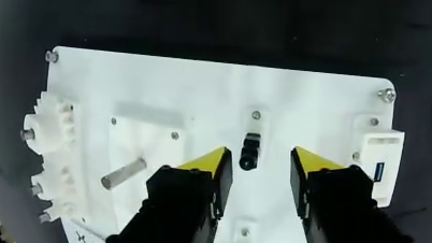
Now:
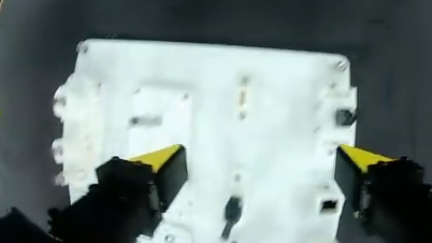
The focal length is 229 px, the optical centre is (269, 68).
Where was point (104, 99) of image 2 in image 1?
[79, 127]
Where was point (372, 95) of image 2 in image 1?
[414, 131]
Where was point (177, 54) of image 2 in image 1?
[162, 72]
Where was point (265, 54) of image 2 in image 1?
[285, 76]
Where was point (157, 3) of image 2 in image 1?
out of view
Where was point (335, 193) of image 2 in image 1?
out of view
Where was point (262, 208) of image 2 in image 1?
out of view
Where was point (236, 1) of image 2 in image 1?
out of view
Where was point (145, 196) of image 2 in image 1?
on the gripper
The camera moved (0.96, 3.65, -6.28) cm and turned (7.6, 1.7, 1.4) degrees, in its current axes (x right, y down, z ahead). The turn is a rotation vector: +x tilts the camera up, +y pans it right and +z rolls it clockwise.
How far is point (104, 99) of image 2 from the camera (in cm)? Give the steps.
In image 1: (79, 127)
Lens distortion: too large to triangulate
Estimated depth ≈ 18.4 cm
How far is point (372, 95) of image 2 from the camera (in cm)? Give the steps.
In image 1: (414, 131)
Lens distortion: too large to triangulate
Estimated depth ≈ 20.2 cm
